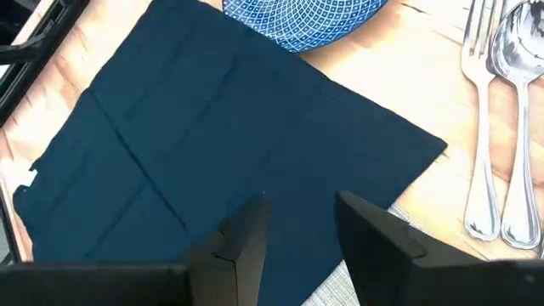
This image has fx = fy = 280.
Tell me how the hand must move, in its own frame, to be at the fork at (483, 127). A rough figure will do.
right 15 centimeters, then up 0 centimeters, then forward 11 centimeters
